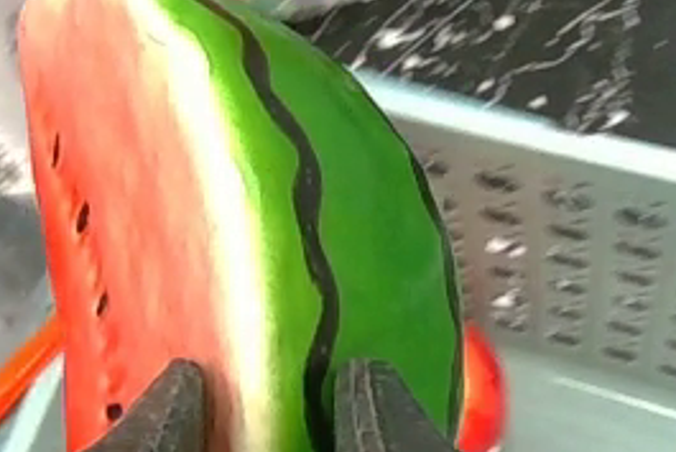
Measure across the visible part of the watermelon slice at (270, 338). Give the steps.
Physical span ≈ 7.2 cm
Edges: (68, 363), (460, 315)
Span in pixels = √((460 - 68)² + (363 - 315)²) = 395 px
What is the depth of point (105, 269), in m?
0.172
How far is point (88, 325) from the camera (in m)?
0.180
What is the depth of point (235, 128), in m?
0.142
